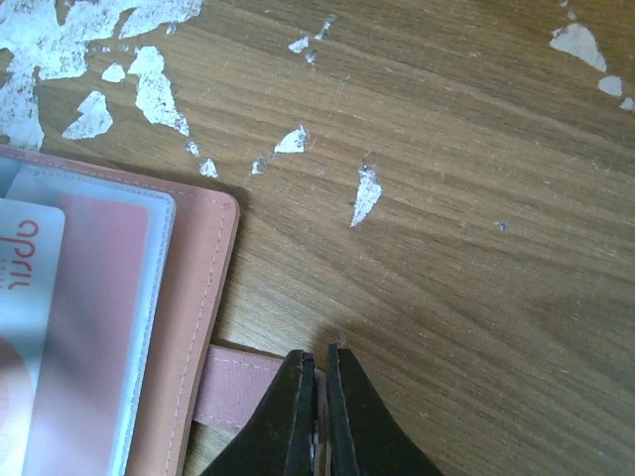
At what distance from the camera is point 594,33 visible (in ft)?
0.286

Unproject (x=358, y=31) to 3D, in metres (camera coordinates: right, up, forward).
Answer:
(0.010, 0.054, 0.100)

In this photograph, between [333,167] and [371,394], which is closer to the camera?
[371,394]

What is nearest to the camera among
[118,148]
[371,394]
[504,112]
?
[371,394]

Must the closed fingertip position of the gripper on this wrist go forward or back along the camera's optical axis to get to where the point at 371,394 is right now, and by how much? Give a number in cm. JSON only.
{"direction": "back", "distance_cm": 2.6}

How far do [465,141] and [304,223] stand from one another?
0.045 meters

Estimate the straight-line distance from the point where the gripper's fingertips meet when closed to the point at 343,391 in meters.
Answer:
0.026

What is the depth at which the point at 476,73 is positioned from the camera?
9.3 centimetres

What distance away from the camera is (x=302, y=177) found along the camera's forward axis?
10.2cm

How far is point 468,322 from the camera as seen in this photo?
0.091 meters

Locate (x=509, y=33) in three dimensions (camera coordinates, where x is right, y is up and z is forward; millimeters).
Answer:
(45, 49, 91)

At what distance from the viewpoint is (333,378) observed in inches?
3.04

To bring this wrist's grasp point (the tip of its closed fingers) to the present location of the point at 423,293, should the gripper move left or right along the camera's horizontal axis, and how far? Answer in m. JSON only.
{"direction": "right", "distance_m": 0.025}

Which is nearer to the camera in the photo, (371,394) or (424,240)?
(371,394)

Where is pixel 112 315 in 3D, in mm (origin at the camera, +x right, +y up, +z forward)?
(-55, -20, 102)

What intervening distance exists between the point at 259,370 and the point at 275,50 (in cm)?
8.6

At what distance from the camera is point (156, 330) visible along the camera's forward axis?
10.2 cm

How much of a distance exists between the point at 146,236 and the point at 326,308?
1.97 inches

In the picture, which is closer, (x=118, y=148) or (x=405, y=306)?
(x=405, y=306)

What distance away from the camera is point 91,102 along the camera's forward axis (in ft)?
0.388

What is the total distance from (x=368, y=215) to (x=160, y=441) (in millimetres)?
82

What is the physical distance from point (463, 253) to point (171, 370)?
3.21 inches

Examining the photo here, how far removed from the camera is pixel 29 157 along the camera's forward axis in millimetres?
116

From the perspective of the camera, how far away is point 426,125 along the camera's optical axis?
0.312 feet

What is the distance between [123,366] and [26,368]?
0.098ft

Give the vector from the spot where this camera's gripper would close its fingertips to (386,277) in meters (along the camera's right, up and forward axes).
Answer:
(0.016, 0.024, 0.000)

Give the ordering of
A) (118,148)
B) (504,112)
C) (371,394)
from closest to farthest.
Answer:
(371,394)
(504,112)
(118,148)
